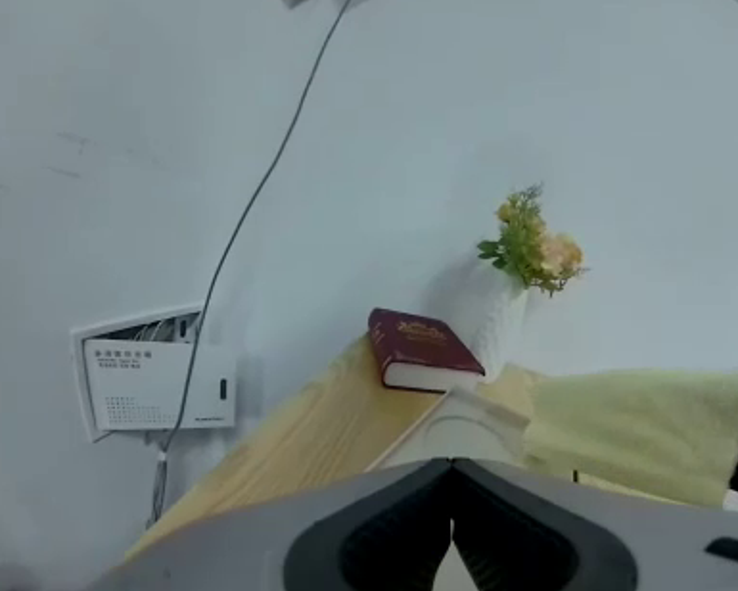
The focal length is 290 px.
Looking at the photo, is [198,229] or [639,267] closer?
[639,267]

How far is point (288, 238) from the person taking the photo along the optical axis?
71.8 cm

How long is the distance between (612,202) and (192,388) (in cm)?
95.7

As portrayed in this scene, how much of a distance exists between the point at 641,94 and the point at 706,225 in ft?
1.168

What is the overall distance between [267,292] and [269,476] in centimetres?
57.8

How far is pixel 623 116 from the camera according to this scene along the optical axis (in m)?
0.439

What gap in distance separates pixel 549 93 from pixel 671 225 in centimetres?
41.8

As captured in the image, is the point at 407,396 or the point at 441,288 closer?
the point at 407,396

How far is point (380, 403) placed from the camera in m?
0.360

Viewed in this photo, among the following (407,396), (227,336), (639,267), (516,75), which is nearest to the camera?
(407,396)

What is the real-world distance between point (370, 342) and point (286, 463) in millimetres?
309

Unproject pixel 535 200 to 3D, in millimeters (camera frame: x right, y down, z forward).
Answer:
(244, -151, 380)

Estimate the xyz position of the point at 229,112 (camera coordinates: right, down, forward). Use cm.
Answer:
(-31.8, -39.3, 58.1)

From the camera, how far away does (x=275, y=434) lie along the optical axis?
27.4 cm

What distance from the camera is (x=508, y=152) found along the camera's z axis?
21.30 inches

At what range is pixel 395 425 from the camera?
324 millimetres

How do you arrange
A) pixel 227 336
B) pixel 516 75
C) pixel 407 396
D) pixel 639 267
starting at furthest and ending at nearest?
1. pixel 227 336
2. pixel 516 75
3. pixel 639 267
4. pixel 407 396

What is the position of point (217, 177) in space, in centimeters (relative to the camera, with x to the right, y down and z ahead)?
(-34.5, -26.2, 62.9)

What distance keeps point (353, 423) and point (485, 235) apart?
1.519 ft

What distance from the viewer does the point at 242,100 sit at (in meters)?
0.596

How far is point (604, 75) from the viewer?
1.455ft

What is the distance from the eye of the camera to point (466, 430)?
22.4cm

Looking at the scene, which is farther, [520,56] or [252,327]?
[252,327]
